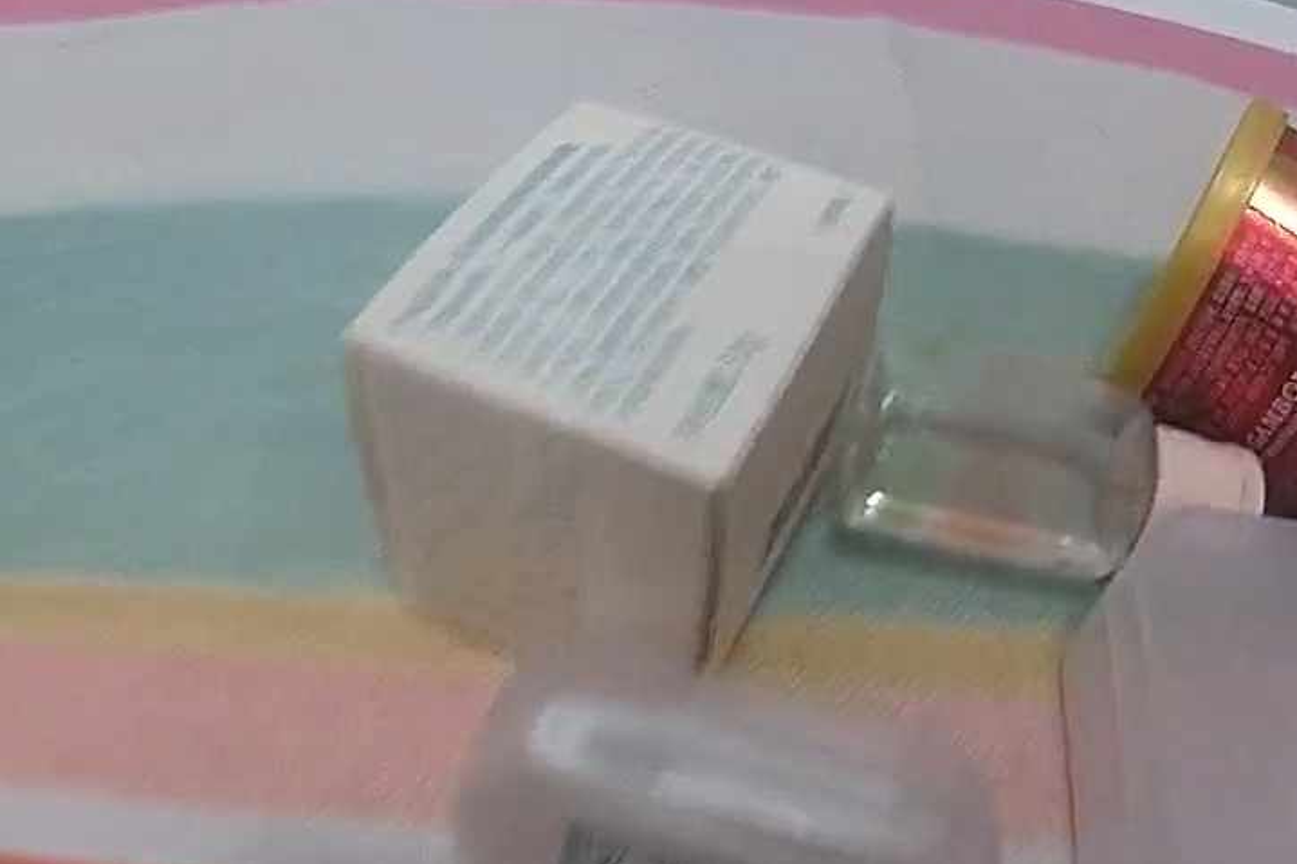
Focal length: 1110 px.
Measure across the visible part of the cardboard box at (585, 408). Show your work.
Physical size ≈ 6.7 cm
Endpoints: (504, 646), (683, 126)
Size in pixels = √((683 − 504)² + (646 − 126)²) = 550 px
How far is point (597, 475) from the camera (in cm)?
10.4
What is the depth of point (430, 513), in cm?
12.4
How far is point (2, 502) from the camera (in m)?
0.15
